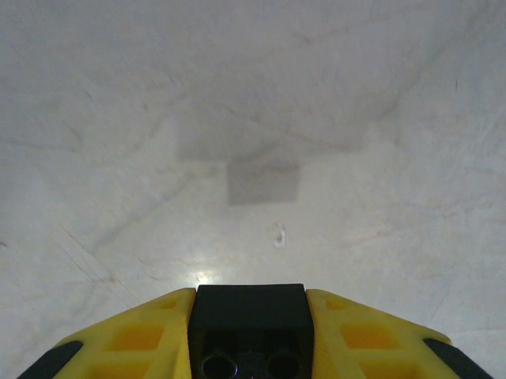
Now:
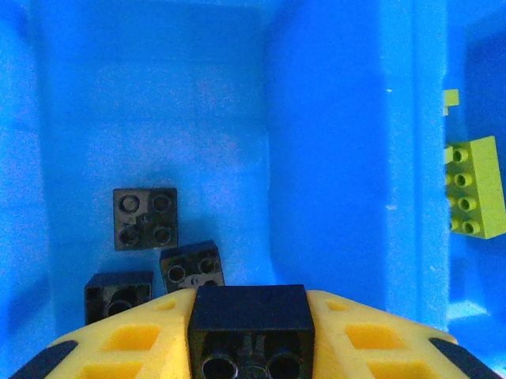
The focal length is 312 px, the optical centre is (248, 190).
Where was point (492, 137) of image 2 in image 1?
out of view
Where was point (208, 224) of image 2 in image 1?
out of view
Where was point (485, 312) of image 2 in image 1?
out of view
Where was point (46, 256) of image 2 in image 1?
out of view
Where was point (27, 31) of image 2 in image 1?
out of view
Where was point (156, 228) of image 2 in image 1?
out of view
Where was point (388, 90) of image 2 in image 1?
out of view
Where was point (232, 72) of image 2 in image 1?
out of view
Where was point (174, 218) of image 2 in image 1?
out of view
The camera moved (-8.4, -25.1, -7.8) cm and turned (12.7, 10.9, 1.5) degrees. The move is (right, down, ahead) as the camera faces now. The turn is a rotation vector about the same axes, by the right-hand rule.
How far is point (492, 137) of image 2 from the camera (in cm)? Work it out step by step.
Match in image 1: out of view, so can't triangulate
Estimated depth ≈ 19.4 cm
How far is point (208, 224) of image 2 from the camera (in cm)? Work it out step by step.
Match in image 1: out of view, so can't triangulate
Estimated depth ≈ 18.7 cm
